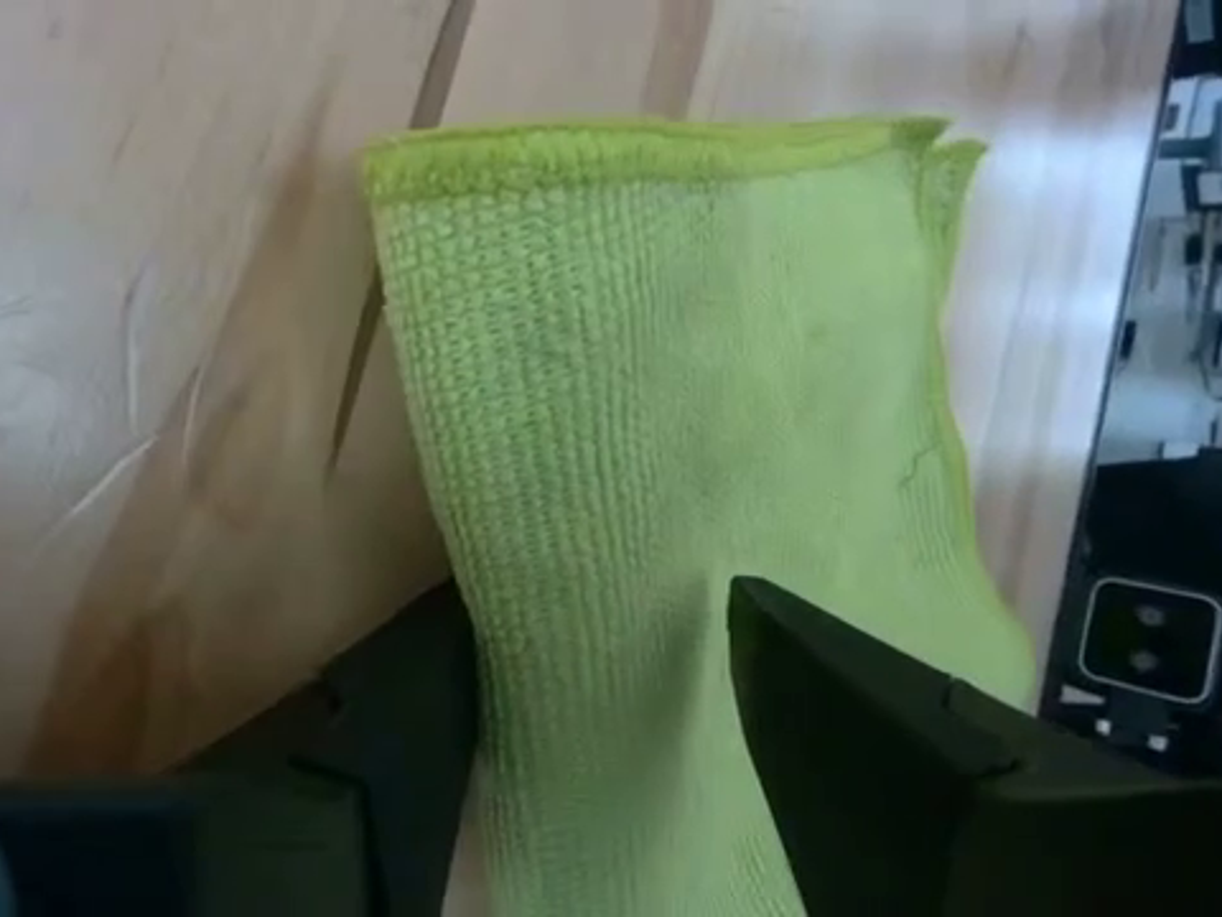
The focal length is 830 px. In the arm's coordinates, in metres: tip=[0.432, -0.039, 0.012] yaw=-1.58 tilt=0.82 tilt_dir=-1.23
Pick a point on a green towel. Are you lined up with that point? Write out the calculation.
Green towel: at (665, 281)
Where the gripper would land if lowered vertically: (605, 610)
Error right in the image ≈ 0.002 m
Error up in the image ≈ 0.042 m
Image right, in the arm's axes = (cos(yaw), sin(yaw)) = (cos(-1.58), sin(-1.58)) = (-0.009, -1.000)
Image up, in the arm's axes = (-sin(yaw), cos(yaw)) = (1.000, -0.009)
Move = error right × image right + error up × image up = 0.002 × (-0.009, -1.000) + 0.042 × (1.000, -0.009) = (0.042, -0.002) m
New position = tip + move = (0.432, -0.039) + (0.042, -0.002) = (0.474, -0.041) m
Distance to move = √(0.042² + (-0.002)²) = 0.042 m
Lined up (within 0.02 m)? 0.042 ≥ 0.02, so no
